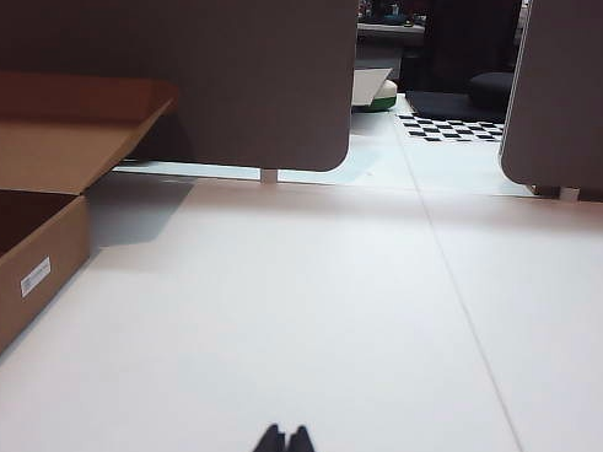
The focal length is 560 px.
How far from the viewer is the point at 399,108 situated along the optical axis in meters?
1.254

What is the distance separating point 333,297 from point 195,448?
0.194 metres

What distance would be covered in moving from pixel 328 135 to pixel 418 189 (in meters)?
0.147

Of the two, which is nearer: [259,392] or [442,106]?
[259,392]

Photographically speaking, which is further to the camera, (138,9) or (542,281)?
(138,9)

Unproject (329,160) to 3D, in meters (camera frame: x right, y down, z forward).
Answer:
(0.037, -0.086, 0.733)

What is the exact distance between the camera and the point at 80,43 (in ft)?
2.249

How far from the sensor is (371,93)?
1085mm

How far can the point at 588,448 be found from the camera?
0.331 m

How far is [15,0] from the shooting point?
0.668m

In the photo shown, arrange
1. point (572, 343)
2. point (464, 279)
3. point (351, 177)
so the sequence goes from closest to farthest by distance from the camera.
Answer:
point (572, 343) < point (464, 279) < point (351, 177)

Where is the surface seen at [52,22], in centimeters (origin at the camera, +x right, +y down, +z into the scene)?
(-28.8, -23.6, 67.7)

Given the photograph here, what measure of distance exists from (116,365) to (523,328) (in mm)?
316

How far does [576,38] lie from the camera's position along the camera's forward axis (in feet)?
2.160

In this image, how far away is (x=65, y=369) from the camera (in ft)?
1.269

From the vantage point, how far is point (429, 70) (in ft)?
10.289

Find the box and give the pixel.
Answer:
(16, 236)

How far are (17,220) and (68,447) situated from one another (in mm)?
263
